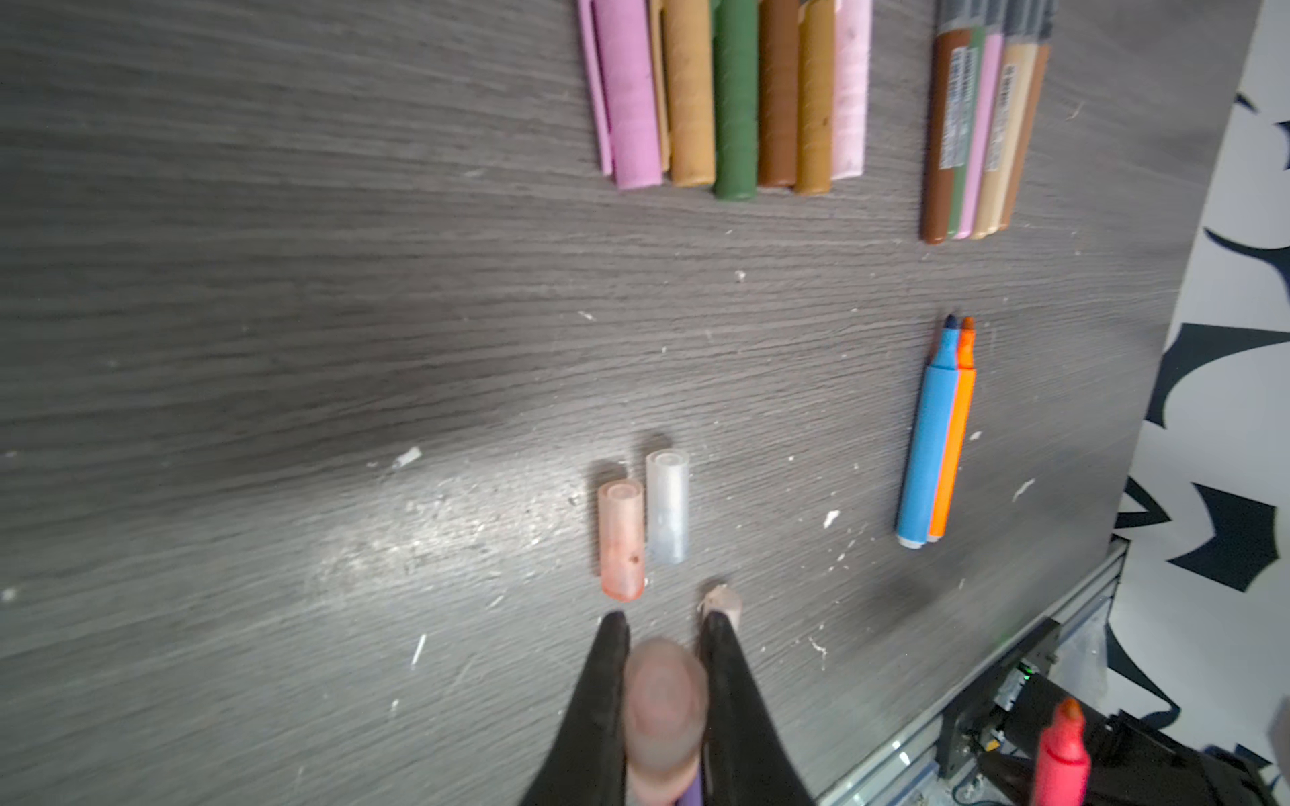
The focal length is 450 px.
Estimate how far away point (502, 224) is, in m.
0.12
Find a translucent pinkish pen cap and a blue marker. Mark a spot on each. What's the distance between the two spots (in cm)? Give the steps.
Translucent pinkish pen cap: pixel (620, 499), depth ≈ 14.7 cm
Blue marker: pixel (942, 371), depth ≈ 23.4 cm
Difference across the image ≈ 16.5 cm
Depth difference = 23.4 - 14.7 = 8.7 cm
Straight-line distance = sqrt(difference across the image^2 + depth difference^2) = sqrt(16.5^2 + 8.7^2) = 18.7 cm
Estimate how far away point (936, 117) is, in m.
0.20
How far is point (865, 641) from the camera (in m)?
0.28
